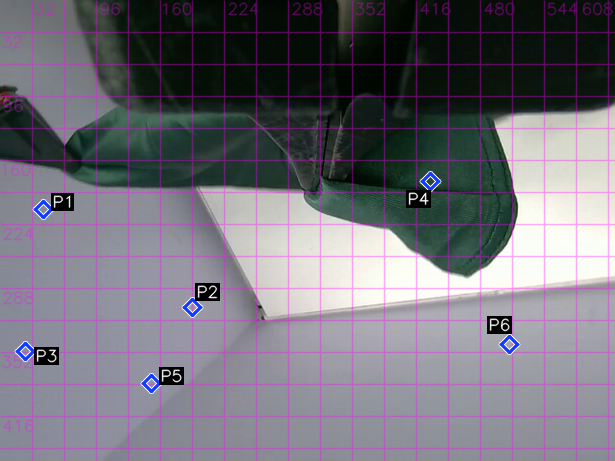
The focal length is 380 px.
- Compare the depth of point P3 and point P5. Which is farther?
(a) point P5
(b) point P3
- a
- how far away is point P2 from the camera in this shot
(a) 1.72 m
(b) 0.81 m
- b
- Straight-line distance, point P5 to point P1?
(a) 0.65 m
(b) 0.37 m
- b
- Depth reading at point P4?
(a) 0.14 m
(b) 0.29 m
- a
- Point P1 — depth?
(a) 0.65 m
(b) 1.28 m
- a
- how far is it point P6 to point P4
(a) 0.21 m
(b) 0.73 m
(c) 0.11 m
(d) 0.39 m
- d
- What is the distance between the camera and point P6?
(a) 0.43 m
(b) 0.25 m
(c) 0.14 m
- a
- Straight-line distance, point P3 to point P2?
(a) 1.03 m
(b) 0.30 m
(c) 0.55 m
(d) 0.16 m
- b
